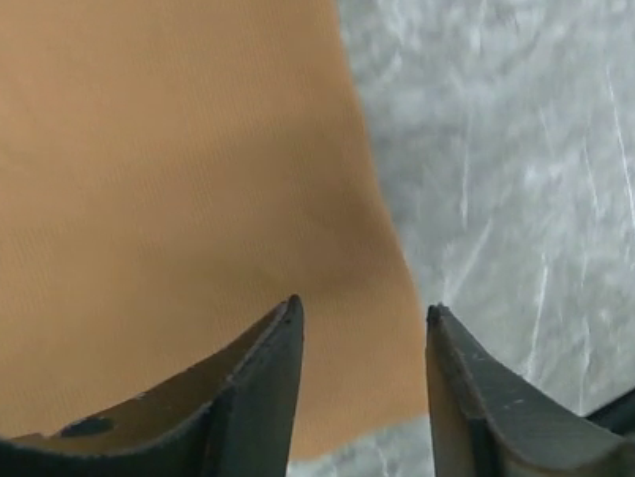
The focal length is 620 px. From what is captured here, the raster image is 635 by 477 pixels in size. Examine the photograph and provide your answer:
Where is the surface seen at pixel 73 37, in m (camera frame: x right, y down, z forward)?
(-0.074, -0.062, 0.199)

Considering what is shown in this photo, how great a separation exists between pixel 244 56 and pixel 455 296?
130 millimetres

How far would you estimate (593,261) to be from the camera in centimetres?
28.8

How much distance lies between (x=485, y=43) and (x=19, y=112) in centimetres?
17.2

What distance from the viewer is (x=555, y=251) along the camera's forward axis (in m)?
0.28

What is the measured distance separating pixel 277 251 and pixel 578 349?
0.539 ft

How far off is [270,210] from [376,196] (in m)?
0.04

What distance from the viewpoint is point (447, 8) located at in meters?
0.24

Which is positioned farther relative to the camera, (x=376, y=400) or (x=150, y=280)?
(x=376, y=400)

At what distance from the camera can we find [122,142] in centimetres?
20.8

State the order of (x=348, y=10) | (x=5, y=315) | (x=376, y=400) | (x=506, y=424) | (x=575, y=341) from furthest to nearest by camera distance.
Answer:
(x=575, y=341)
(x=376, y=400)
(x=348, y=10)
(x=5, y=315)
(x=506, y=424)

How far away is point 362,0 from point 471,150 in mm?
75

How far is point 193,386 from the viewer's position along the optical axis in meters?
0.09

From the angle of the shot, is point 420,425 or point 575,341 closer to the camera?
point 420,425

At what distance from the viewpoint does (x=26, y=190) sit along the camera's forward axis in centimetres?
20.1

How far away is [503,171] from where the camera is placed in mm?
262

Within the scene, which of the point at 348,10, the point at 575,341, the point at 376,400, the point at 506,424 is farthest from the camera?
the point at 575,341

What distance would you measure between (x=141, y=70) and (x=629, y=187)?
0.23 meters

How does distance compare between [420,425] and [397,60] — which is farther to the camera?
[420,425]

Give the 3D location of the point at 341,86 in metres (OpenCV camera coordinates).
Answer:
(0.010, -0.057, 0.231)

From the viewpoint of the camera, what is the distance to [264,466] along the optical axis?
0.11m

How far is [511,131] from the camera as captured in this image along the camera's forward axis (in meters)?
0.26

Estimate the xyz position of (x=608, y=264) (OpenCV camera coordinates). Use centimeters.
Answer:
(14.4, 1.3, 29.2)
